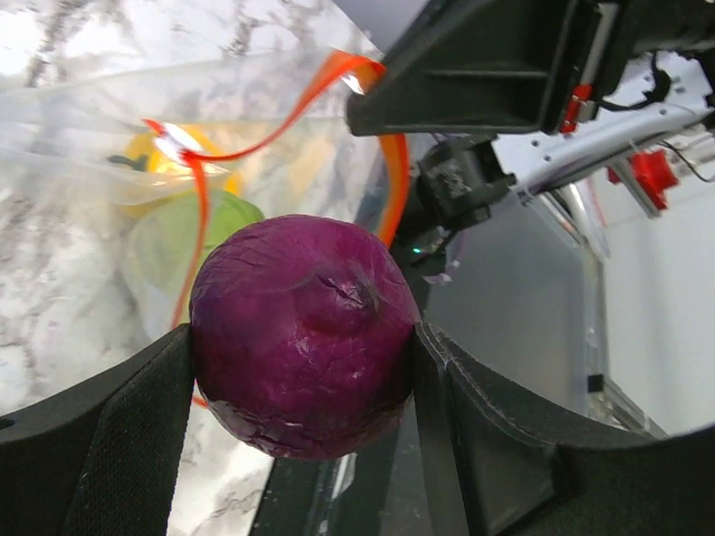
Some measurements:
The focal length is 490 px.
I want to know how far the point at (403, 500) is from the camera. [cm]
That's 46.1 cm.
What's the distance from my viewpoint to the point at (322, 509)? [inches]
15.7 in or so.
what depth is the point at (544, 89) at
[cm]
I'd estimate 20.0 cm.
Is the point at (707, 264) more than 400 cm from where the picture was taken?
No
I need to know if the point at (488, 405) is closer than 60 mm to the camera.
No
